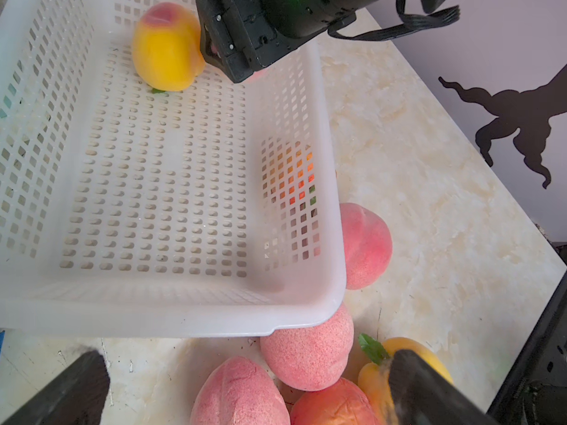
Guess how far the spot at pixel (91, 160) is from the lens. [m] Answer: 0.274
Would the spot at pixel (490, 353) be farther from the viewpoint than the spot at pixel (46, 259)? Answer: Yes.
I'm trying to tell which is farther from the camera, the spot at pixel (58, 219) or the spot at pixel (489, 179). Answer: spot at pixel (489, 179)
Distance of the spot at pixel (564, 381) from the lens? [m] Answer: 0.444
The spot at pixel (382, 176) is how far from the camera? [m] Answer: 0.452
